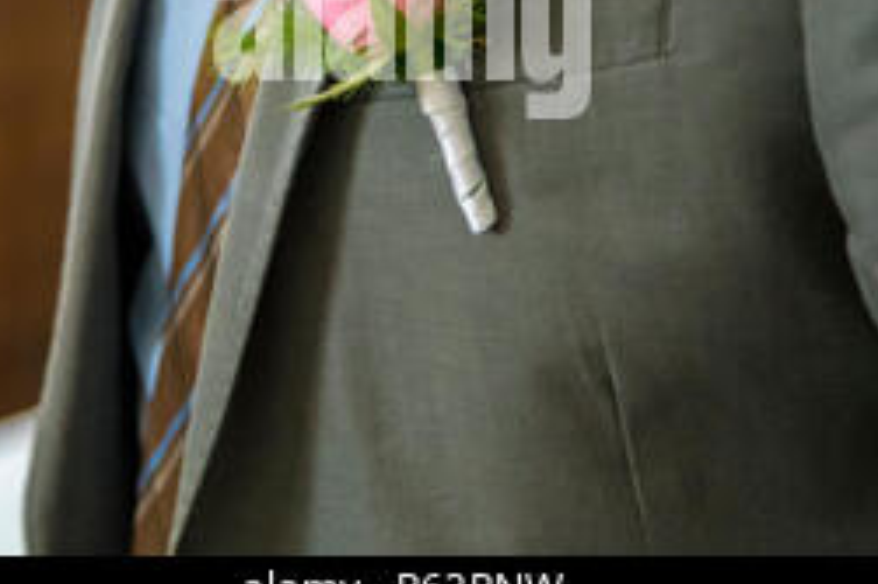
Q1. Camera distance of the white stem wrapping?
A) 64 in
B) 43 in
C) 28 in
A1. C

